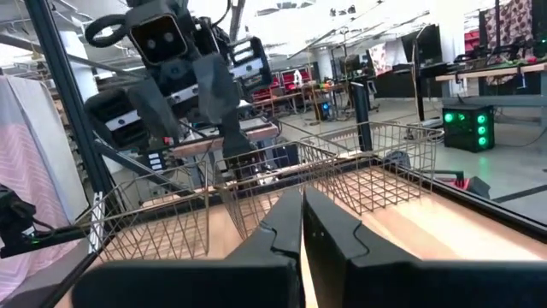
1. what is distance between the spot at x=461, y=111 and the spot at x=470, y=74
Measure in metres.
roughly 0.390 metres
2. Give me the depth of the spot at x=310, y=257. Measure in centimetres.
roughly 8.9 centimetres
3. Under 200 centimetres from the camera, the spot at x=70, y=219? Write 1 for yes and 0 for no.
0
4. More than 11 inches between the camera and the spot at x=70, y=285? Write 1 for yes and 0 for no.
1
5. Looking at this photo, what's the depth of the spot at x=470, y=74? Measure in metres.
roughly 2.883 metres
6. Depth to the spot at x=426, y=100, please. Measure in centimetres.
roughly 357.9 centimetres
